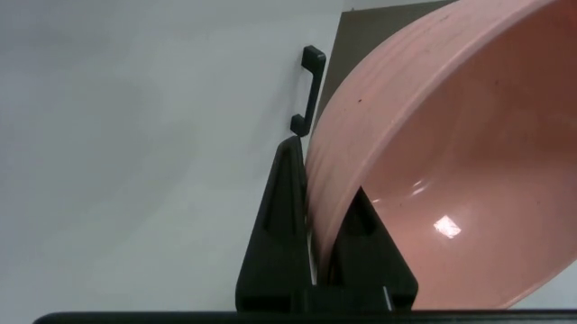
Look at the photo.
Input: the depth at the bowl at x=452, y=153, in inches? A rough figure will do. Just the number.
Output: 6
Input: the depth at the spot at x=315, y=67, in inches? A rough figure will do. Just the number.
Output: 11
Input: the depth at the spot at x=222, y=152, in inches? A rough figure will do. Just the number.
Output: 12
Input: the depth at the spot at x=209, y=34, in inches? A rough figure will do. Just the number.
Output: 9
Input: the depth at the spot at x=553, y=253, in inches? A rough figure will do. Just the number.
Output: 5
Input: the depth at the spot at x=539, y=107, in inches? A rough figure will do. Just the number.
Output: 5
